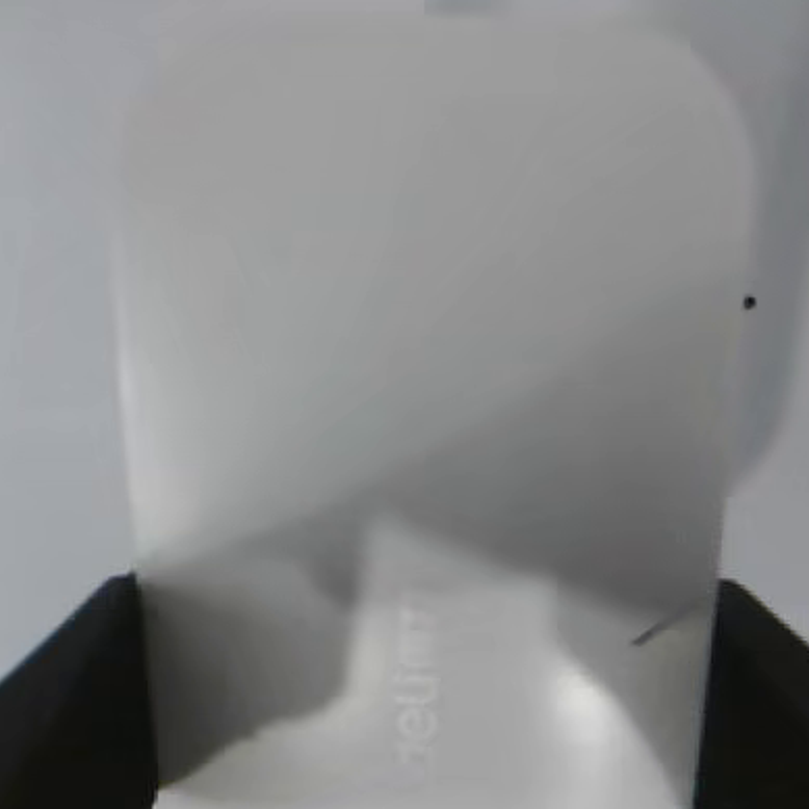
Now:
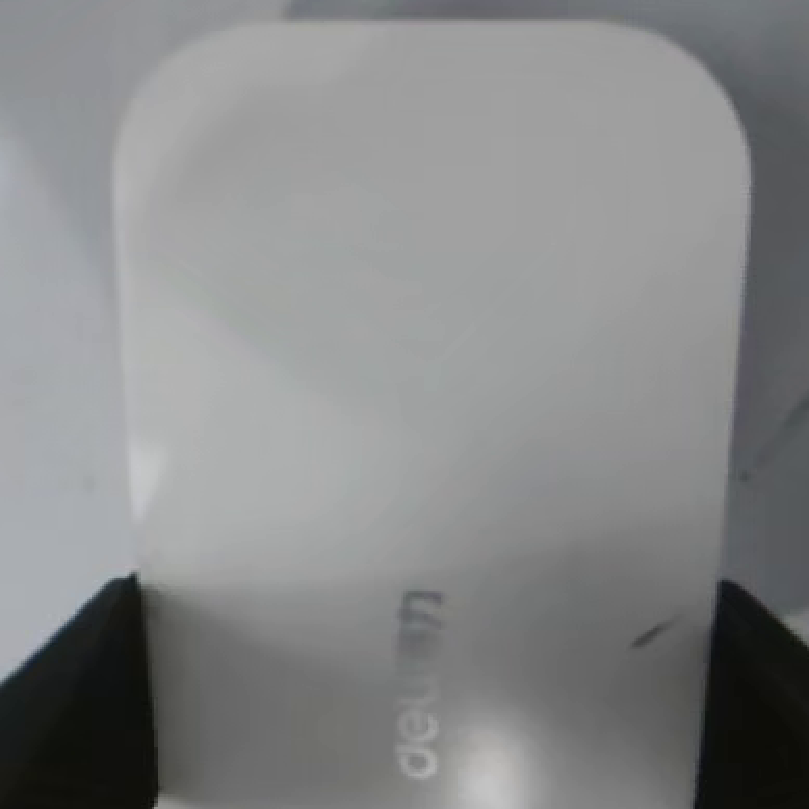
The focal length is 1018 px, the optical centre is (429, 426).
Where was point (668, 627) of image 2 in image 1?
moved
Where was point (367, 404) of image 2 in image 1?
out of view
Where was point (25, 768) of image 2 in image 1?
on the gripper
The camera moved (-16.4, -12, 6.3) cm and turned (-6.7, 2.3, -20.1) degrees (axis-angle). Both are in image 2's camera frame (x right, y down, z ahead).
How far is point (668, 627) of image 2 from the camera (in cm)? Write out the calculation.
Match in image 1: it moved, so can't triangulate
Depth by eye ~ 10.4 cm
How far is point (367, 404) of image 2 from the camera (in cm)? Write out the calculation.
Match in image 1: out of view, so can't triangulate
Depth by eye ~ 9.9 cm
